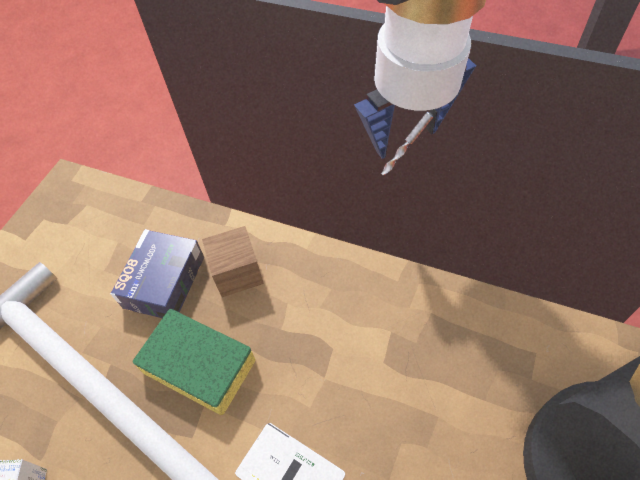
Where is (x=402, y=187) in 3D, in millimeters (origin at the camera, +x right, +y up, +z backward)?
(138, 88, -898)

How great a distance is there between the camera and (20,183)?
1.517 m

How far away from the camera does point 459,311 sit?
1.838 ft

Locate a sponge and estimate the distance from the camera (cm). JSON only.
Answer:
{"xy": [195, 361], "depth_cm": 51.3}

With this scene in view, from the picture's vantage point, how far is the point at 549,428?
45.8cm

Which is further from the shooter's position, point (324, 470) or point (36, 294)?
point (36, 294)

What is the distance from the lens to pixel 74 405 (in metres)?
0.530

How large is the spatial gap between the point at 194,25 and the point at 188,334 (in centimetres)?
47.7

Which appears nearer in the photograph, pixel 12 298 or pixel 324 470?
pixel 324 470

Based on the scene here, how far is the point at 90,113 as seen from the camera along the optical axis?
165.9cm

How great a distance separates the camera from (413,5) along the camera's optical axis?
380 millimetres

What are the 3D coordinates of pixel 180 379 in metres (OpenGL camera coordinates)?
(-0.131, -0.131, -0.504)

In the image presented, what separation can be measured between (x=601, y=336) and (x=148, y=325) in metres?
0.467

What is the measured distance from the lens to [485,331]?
0.547 metres

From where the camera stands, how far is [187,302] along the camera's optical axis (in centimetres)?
58.5

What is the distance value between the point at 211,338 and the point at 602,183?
0.562 meters

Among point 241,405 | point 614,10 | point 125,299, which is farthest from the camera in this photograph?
point 614,10

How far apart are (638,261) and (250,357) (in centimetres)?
64.6

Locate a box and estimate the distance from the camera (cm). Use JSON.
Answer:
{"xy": [158, 274], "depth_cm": 56.3}
